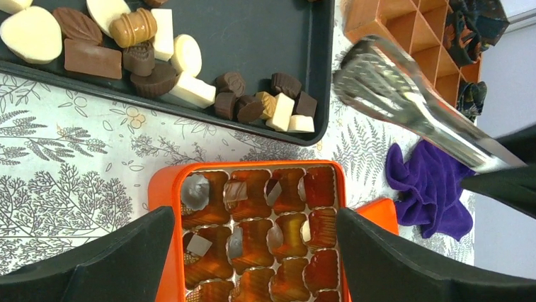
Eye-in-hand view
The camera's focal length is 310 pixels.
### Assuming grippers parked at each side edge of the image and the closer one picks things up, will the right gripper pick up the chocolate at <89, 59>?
no

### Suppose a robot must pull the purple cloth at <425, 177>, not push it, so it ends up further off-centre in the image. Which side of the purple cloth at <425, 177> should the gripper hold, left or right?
right

